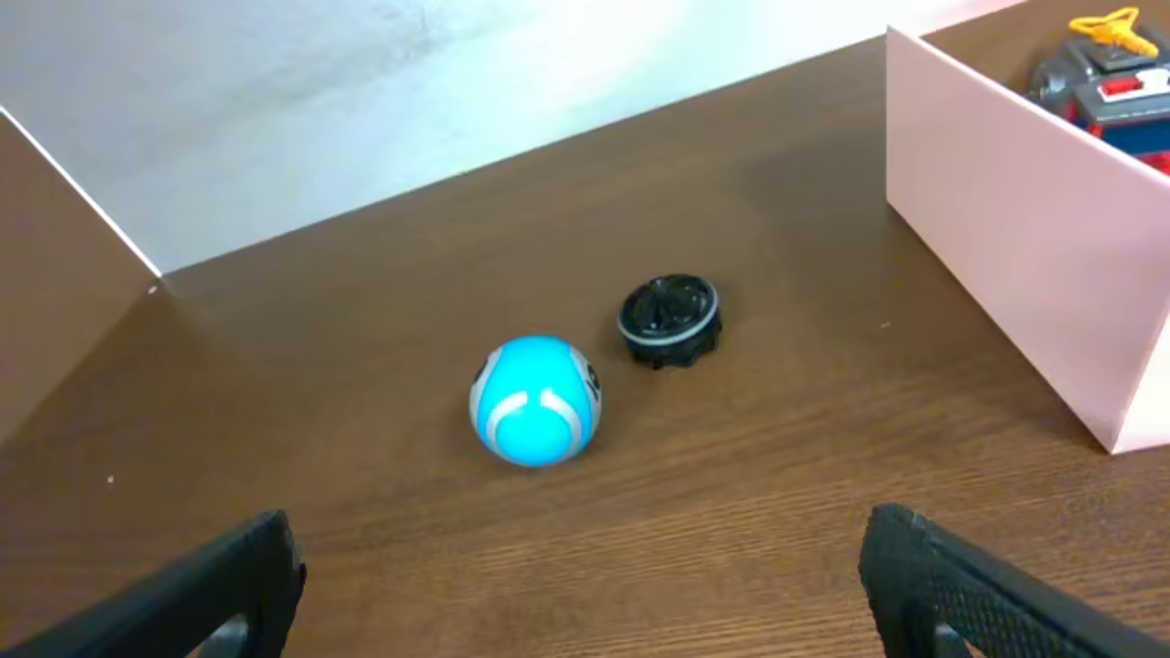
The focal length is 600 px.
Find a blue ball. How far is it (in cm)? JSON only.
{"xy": [534, 390], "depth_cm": 25.1}
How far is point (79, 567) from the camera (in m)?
0.341
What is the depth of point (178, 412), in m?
0.436
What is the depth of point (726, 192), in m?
0.413
